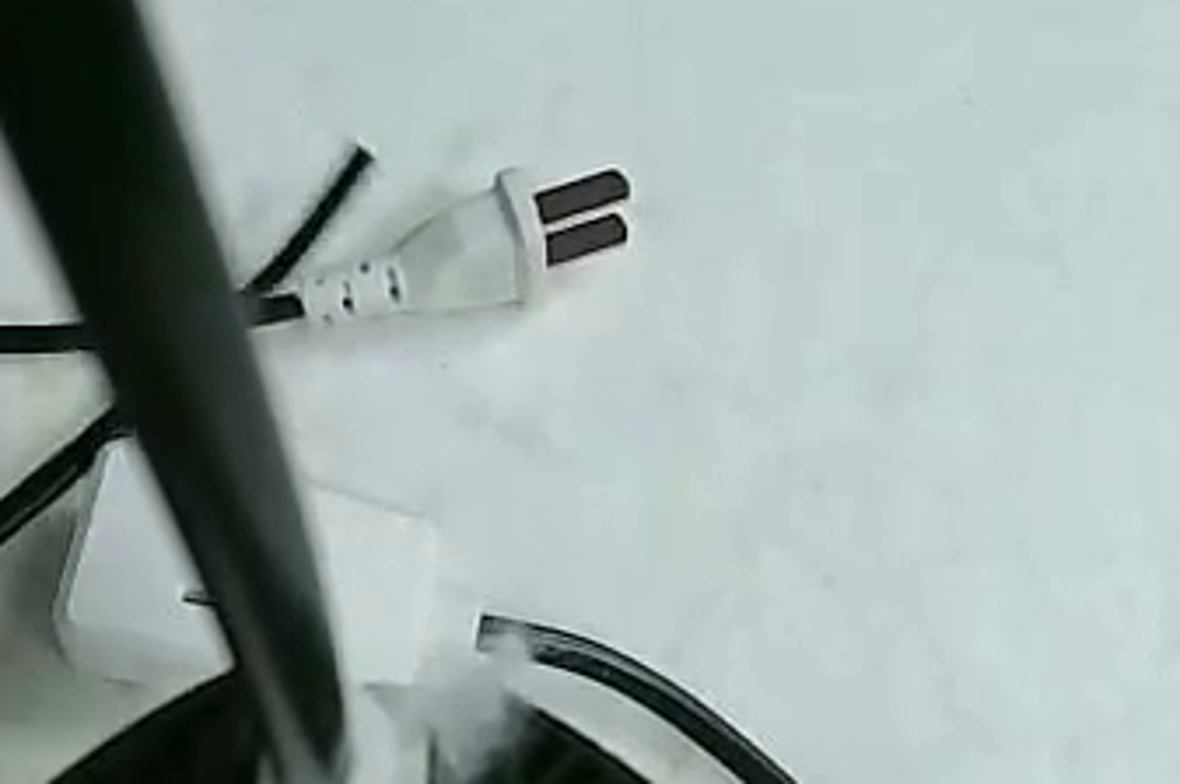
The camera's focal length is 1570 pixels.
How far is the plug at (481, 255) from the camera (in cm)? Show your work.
Physical size: about 4.5 cm
Edges: (366, 317), (625, 178)
Apparent size = sqrt((625 - 366)^2 + (317 - 178)^2) = 294 px
Depth = focal length * physical size / apparent size = 1570 * 4.5 / 294 = 24.0 cm
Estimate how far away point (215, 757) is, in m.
0.121
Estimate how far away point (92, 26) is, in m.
0.061
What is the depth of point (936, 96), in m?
0.272
